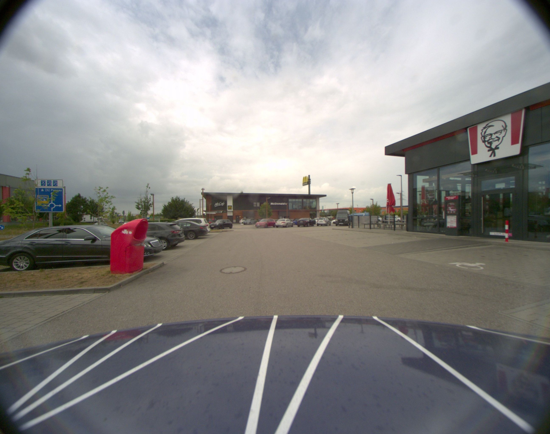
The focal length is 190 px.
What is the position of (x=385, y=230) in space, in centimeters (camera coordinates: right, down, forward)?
(949, 97, 1673)

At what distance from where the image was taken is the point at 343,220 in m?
30.9

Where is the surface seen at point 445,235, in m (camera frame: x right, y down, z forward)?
(9.79, 0.94, 11.16)

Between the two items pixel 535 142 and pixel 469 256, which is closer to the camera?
pixel 469 256

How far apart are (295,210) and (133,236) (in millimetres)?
61651

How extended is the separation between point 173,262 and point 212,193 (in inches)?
2061

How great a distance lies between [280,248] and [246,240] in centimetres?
456

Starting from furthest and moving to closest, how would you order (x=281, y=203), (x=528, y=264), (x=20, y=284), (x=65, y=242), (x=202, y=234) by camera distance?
(x=281, y=203) → (x=202, y=234) → (x=65, y=242) → (x=528, y=264) → (x=20, y=284)

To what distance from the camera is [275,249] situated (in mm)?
9533

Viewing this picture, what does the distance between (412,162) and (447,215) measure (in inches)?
170

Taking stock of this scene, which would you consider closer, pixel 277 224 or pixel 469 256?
pixel 469 256

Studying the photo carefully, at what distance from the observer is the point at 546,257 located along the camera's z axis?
21.1ft

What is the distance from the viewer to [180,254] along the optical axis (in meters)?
9.35

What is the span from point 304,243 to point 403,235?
665cm

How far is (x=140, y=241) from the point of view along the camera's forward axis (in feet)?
18.5

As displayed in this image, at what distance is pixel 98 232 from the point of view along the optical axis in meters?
7.25

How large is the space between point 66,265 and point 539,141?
18.2 m

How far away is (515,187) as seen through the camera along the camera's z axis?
8.66m

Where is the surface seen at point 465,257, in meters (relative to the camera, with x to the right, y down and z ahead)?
(6.55, 1.34, 6.69)

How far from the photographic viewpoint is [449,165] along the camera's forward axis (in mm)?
10990

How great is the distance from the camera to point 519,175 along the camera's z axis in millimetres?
8465

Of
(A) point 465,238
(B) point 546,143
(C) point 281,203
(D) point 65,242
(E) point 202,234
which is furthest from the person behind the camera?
(C) point 281,203

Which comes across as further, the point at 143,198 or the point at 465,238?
the point at 143,198
